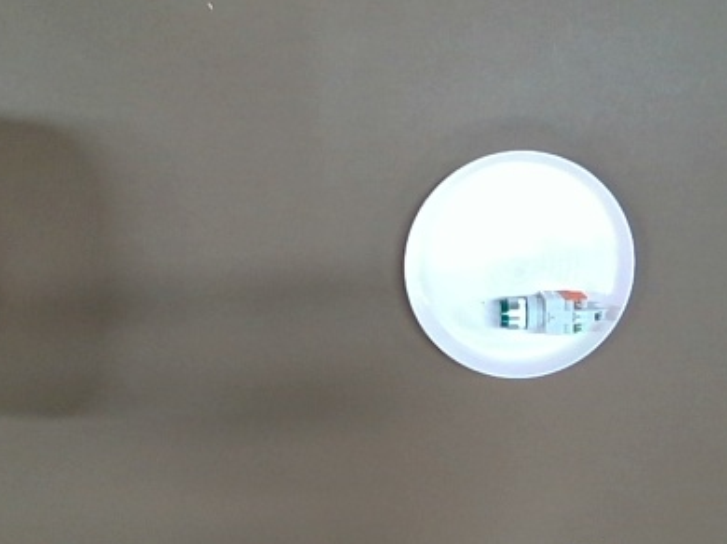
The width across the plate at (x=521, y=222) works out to 18.4 cm.
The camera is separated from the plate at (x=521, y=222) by 58.6 cm.
